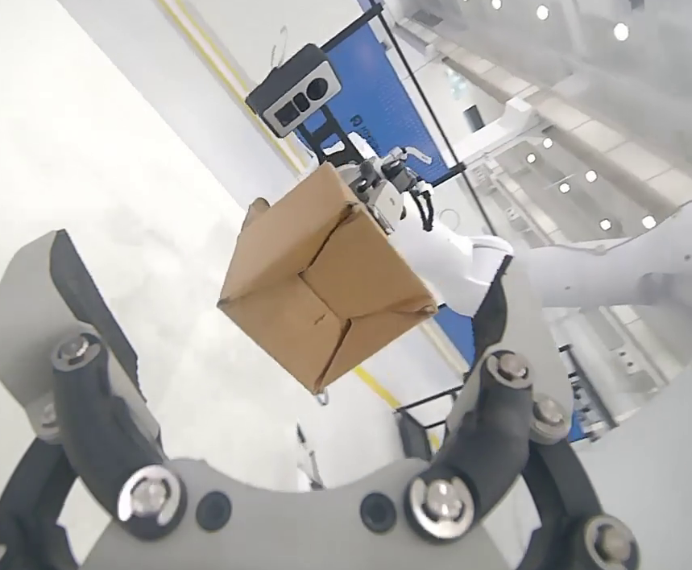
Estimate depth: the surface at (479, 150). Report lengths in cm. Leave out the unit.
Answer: 628
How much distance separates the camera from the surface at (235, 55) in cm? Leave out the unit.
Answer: 263
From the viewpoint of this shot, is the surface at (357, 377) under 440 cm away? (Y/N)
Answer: Y
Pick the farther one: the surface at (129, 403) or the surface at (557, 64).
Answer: surface at (557, 64)
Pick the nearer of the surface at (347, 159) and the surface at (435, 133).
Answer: surface at (347, 159)
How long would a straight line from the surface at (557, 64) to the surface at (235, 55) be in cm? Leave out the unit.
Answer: 519
